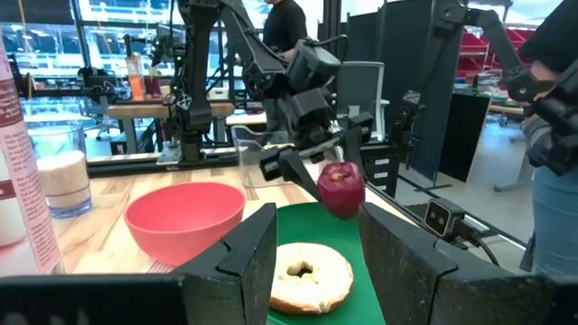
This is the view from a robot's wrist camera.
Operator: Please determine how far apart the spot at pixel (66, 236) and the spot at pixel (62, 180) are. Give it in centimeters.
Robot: 9.9 cm.
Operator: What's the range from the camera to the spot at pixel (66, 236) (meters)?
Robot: 0.445 m.
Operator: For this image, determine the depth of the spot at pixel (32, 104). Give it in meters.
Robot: 3.351 m.
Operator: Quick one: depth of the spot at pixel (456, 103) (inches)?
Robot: 118.1 in.
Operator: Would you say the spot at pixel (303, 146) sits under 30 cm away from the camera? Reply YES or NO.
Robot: NO.
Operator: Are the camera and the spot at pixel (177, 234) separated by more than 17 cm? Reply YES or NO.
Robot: YES.
